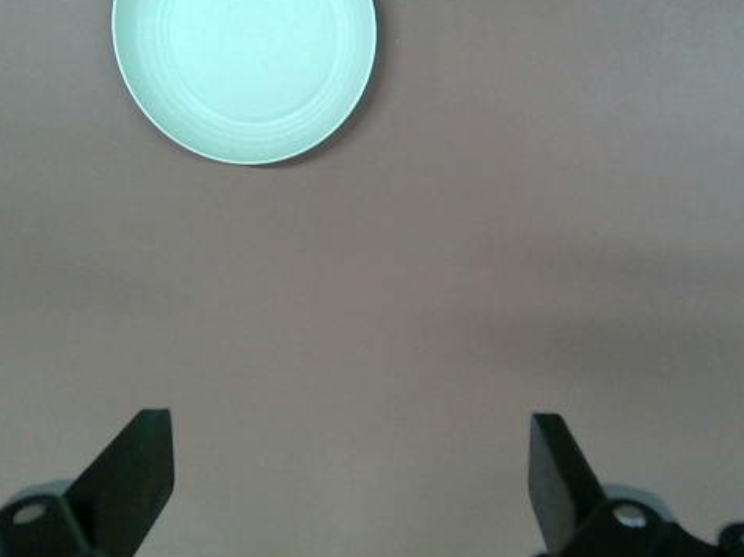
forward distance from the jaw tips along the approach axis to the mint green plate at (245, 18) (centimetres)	38.8
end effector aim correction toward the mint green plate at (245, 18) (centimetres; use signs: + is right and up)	-11.8, +17.9
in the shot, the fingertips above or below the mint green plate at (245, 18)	below
